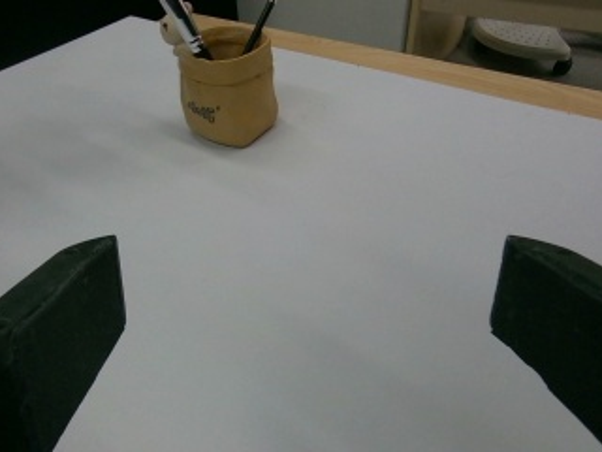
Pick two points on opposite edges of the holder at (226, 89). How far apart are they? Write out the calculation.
True span ~ 10.5 cm
Opposite edges: (219, 24), (234, 146)
Span in pixels = sqrt((234 - 219)**2 + (146 - 24)**2) = 123 px
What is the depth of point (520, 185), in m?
0.288
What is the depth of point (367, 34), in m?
1.439
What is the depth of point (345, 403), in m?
0.192
